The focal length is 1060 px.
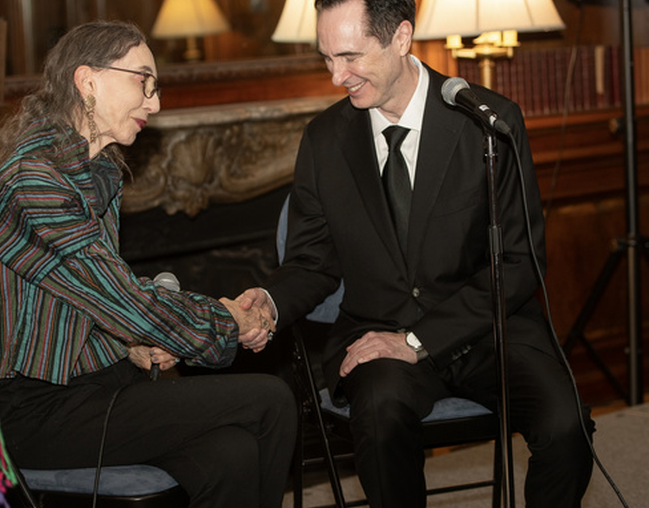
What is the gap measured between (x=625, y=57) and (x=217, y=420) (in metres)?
2.53

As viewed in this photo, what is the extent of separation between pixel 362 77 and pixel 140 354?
2.68 feet

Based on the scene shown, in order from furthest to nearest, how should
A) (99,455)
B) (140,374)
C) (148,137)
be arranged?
(148,137) → (140,374) → (99,455)

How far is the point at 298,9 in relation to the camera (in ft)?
12.3

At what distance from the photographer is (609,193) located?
457 cm

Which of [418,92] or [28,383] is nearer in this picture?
[28,383]

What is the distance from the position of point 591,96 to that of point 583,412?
2.63 meters

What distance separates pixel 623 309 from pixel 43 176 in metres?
3.27

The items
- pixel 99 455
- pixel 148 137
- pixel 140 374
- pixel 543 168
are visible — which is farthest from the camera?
pixel 543 168

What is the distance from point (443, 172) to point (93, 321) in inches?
35.4

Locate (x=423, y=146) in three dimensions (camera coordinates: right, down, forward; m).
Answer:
(0.23, -0.25, 2.49)

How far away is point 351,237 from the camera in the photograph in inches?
99.6

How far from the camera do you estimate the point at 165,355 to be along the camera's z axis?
225 centimetres

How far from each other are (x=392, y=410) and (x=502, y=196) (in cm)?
59

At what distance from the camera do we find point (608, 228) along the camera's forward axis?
4.59 m

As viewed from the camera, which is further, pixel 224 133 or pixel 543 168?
pixel 543 168

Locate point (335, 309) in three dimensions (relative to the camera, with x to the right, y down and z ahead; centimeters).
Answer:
(3, 14, 264)

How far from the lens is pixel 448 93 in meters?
2.04

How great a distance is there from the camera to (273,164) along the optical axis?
370 centimetres

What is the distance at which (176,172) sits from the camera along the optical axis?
3.53 metres

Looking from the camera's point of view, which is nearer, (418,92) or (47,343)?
(47,343)

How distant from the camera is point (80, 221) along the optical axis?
2004 millimetres

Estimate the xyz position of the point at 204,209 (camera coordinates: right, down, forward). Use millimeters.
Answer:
(-427, -158, 3746)
